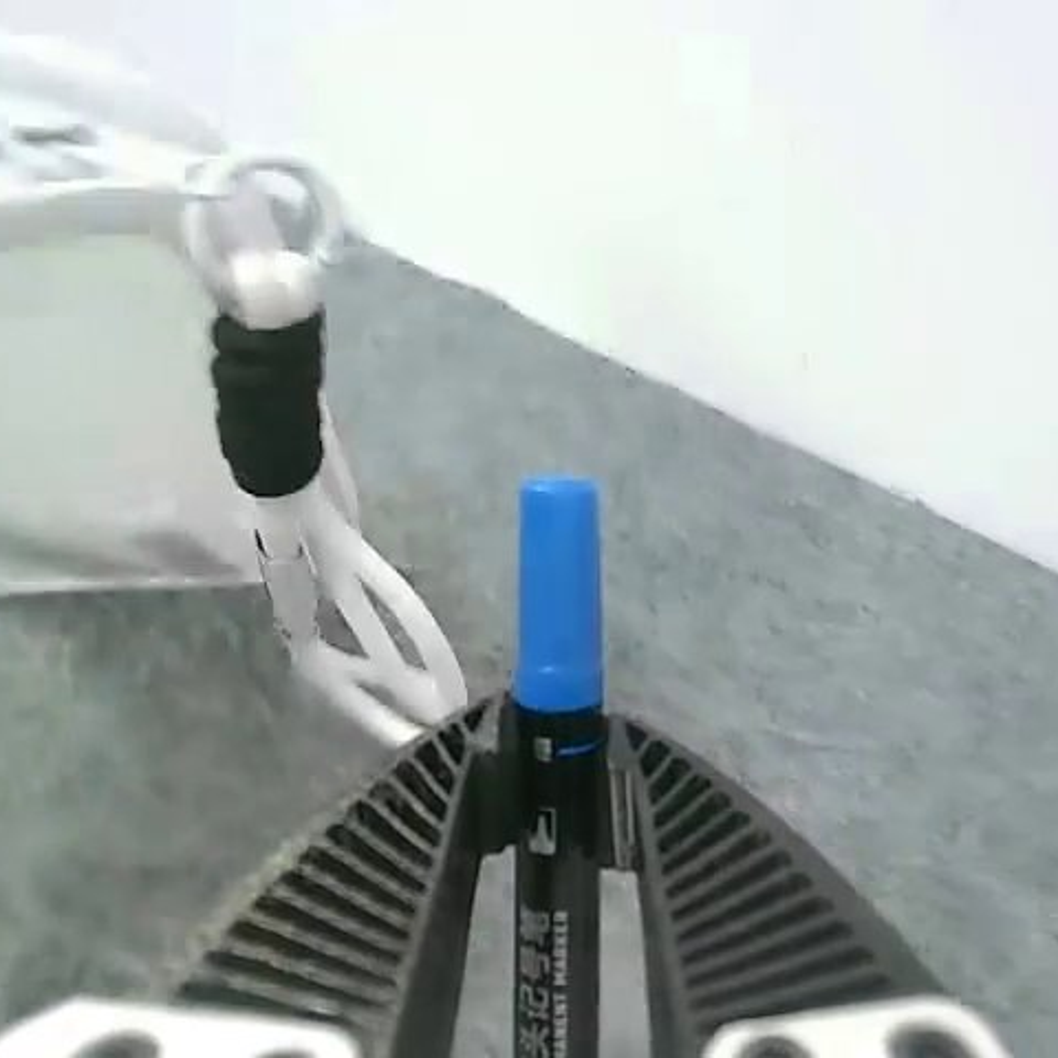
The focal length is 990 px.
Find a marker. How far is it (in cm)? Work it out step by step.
Location: (560, 585)
Endpoints: (519, 767), (600, 767)
Span in pixels = 600 - 519 = 81 px
Real span ≈ 1.0 cm
Distance = focal length * real span / span in pixels = 990 * 1.0 / 81 = 12.2 cm
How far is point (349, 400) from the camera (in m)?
0.397
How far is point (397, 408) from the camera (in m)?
0.398
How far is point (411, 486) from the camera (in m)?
0.367
